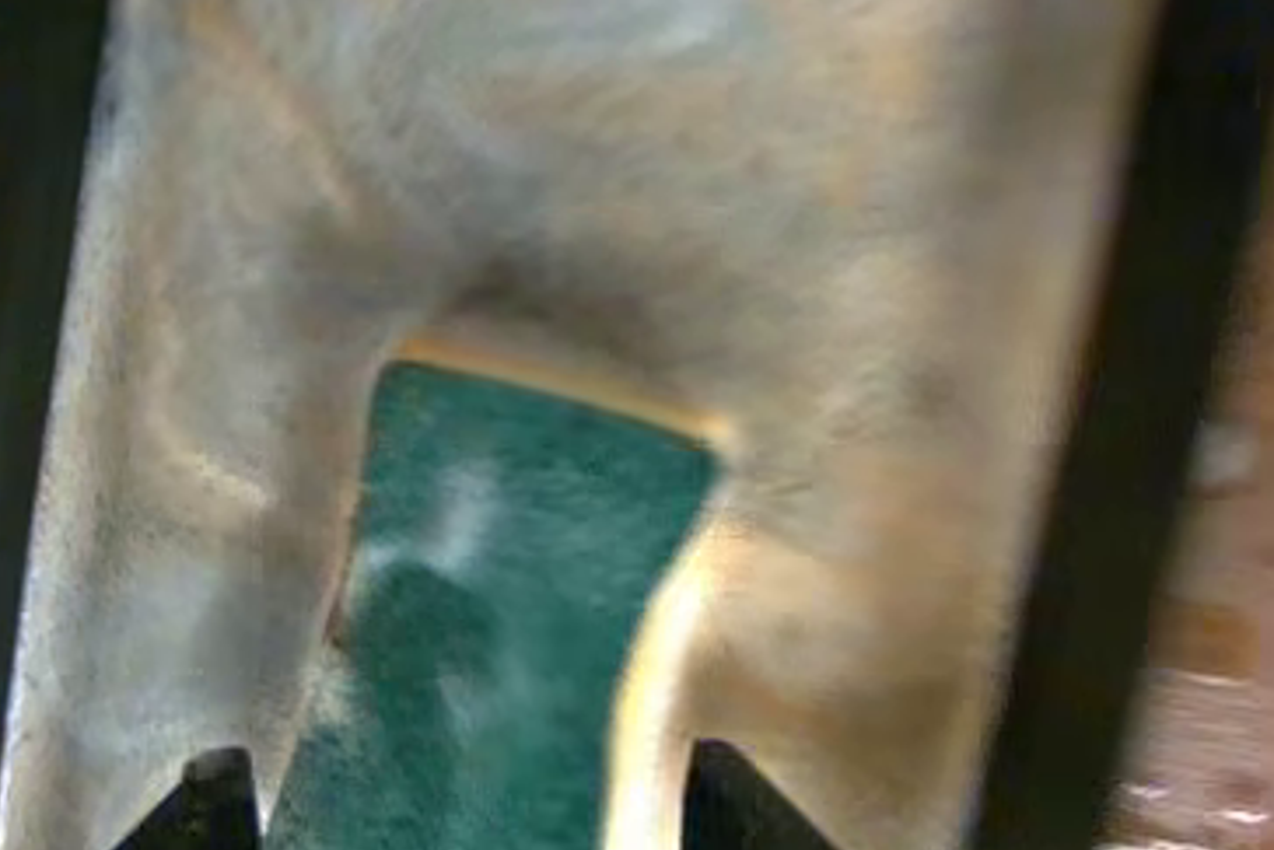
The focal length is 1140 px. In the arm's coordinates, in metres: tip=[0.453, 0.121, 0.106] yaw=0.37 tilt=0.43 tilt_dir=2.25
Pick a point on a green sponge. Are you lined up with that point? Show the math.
Green sponge: at (498, 666)
Spot straight below the gripper: (542, 603)
Error right in the picture: about -0.007 m
Error up in the picture: about -0.010 m
Picture right, in the arm's axes = (cos(yaw), sin(yaw)) = (cos(0.37), sin(0.37)) = (0.932, 0.362)
Picture up, in the arm's axes = (-sin(yaw), cos(yaw)) = (-0.362, 0.932)
Move = error right * picture right + error up * picture up = -0.007 * (0.932, 0.362) + (-0.010) * (-0.362, 0.932) = (-0.003, -0.012) m
Goal = tip + move = (0.453, 0.121) + (-0.003, -0.012) = (0.450, 0.109) m
Distance to move = sqrt((-0.003)^2 + (-0.012)^2) = 0.012 m
Lined up (within 0.02 m)? 0.012 < 0.02, so yes
